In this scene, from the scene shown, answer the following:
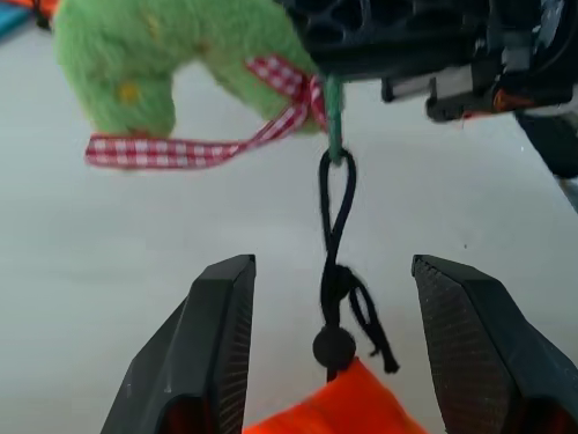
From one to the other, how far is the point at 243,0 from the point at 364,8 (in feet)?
0.10

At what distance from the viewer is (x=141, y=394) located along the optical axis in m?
0.06

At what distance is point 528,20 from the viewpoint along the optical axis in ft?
0.42

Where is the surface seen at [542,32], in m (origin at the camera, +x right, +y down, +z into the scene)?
(0.072, -0.052, 0.129)

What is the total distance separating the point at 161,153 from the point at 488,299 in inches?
3.14

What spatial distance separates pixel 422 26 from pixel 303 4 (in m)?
0.03

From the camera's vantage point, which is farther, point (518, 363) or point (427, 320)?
point (427, 320)

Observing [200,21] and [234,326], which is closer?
[234,326]

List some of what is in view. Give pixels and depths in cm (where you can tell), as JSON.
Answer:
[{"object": "black cord", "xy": [339, 289]}, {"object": "red-checked ribbon", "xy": [191, 151], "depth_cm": 11.3}]

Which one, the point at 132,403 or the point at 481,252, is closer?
the point at 132,403

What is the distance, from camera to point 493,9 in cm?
12.6

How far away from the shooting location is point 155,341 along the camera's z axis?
72 mm

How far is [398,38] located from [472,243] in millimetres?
148

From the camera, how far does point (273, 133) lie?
118mm

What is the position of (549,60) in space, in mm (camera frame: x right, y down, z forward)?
(73, -44, 128)

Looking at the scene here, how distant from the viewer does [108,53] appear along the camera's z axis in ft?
0.33

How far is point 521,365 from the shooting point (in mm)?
63

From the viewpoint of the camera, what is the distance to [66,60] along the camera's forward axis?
0.338ft
